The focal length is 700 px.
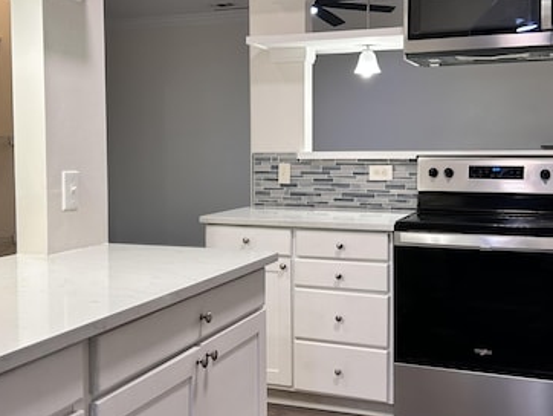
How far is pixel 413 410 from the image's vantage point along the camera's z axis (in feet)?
10.00

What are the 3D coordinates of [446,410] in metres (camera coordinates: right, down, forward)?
(0.71, 0.85, 2.99)

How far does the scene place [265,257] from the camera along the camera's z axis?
6.87ft

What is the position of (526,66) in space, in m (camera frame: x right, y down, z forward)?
(2.28, -1.30, 6.47)

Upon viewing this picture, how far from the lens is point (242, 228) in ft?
10.8

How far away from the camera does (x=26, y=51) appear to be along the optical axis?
6.76 feet

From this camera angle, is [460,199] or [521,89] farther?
[521,89]

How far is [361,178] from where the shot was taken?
3601 millimetres

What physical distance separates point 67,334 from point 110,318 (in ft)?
0.42

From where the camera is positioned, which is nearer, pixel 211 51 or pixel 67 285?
pixel 67 285

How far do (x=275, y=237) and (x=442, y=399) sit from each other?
3.26 ft

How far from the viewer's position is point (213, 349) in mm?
1816

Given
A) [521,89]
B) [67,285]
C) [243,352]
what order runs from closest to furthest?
[67,285] → [243,352] → [521,89]

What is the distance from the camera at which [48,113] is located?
2087 mm

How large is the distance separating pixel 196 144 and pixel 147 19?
1427 mm

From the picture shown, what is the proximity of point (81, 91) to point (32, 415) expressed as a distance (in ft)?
4.21

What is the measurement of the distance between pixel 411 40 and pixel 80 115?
157 cm

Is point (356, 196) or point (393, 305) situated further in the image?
point (356, 196)

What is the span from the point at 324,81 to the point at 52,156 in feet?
17.8

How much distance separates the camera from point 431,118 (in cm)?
687

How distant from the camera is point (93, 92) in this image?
2.31m

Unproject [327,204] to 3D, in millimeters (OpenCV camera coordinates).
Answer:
(266, -21, 3680)

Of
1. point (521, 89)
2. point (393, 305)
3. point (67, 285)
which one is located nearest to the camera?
point (67, 285)
